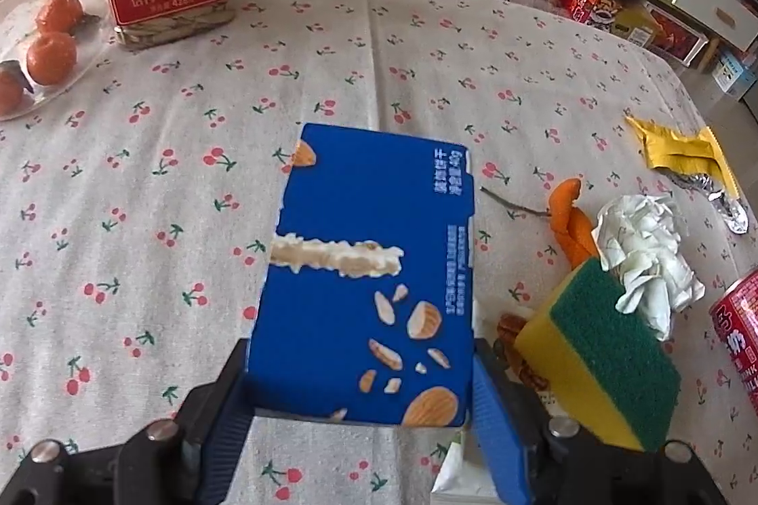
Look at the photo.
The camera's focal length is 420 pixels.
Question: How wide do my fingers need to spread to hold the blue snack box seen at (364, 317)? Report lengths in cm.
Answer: 5.6 centimetres.

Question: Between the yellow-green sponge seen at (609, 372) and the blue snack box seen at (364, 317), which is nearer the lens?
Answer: The blue snack box.

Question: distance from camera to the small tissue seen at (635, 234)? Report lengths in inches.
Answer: 6.8 inches.

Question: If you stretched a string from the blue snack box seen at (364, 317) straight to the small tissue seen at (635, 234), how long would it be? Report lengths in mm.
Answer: 151 millimetres.

